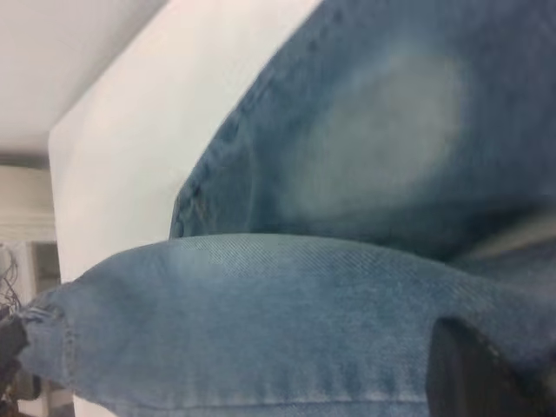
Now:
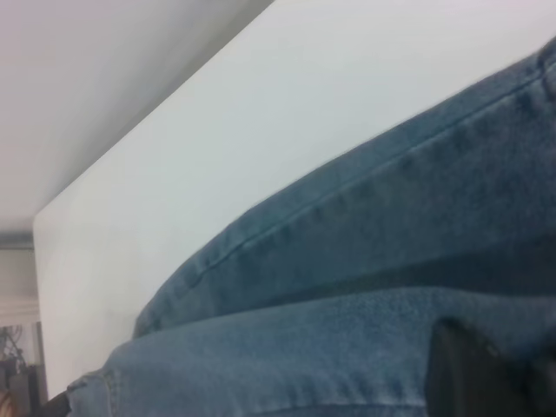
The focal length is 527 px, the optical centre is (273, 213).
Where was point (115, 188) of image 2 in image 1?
[141, 69]
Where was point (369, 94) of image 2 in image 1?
out of view
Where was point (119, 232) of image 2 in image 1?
[145, 106]
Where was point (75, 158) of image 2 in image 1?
[99, 55]
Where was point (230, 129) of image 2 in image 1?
out of view
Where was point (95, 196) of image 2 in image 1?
[120, 84]
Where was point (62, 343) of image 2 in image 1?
[80, 234]
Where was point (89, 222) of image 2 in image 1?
[113, 110]
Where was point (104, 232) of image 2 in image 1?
[129, 113]
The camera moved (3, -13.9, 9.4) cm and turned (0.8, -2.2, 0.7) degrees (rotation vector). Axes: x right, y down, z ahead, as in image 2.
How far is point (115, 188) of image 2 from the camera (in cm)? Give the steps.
In image 1: (141, 69)
Lens distortion: small
Corrected for the turn = (141, 69) rotated by (-0.8, 2.2, -0.7) degrees = (161, 80)
Disparity in y = 80 - 188 = -108 px
Pixels from centre = 80 - 213 = -133 px
Depth = (focal length * move down - pixels from centre * move ahead) / disparity = (527 * (-13.9) - (-133) * 9.4) / (-108) = (-7325.3 - (-1250.2)) / (-108) = -6075.1 / (-108) = 56.3 cm
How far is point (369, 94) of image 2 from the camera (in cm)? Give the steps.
In image 1: out of view, so can't triangulate
Estimated depth: about 25.8 cm
